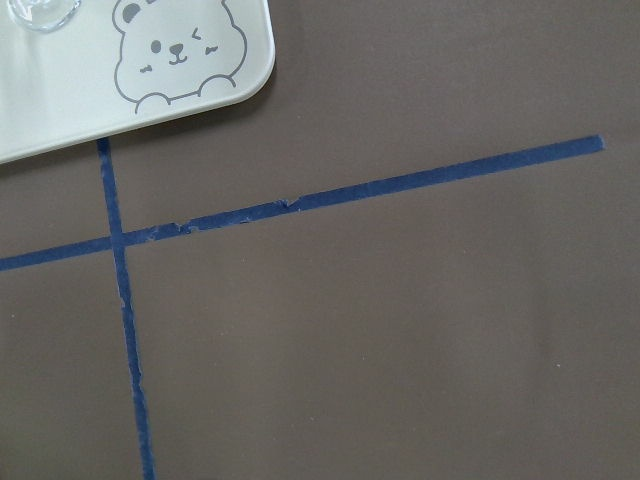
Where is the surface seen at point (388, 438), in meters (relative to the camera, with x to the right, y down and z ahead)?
(0.042, 0.127, 0.292)

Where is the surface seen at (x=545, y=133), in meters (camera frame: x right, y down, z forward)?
(0.135, -0.063, 0.278)

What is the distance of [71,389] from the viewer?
1.122ft

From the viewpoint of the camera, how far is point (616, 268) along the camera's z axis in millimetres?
268

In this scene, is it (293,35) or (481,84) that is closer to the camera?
(481,84)

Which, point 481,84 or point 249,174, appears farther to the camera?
point 249,174

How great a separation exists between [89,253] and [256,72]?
0.591 feet

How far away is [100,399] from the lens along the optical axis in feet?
1.105

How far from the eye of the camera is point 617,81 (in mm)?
271

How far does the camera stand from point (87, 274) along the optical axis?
342mm

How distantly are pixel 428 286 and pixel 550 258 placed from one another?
2.88 inches

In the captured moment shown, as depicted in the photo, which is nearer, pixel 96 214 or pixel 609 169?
pixel 609 169

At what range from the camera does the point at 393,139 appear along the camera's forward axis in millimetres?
297

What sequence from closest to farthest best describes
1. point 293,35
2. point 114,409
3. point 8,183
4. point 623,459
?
point 623,459 < point 293,35 < point 114,409 < point 8,183

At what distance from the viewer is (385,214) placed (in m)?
0.297

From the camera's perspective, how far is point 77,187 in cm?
34.6

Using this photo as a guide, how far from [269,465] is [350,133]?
22.7cm

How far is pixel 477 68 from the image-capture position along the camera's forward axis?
0.945 feet

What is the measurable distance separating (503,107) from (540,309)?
0.125 m

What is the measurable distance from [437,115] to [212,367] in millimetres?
225

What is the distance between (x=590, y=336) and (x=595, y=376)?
0.076ft

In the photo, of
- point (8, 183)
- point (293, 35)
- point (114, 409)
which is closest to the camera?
point (293, 35)

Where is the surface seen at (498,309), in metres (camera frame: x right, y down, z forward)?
(0.108, 0.043, 0.281)
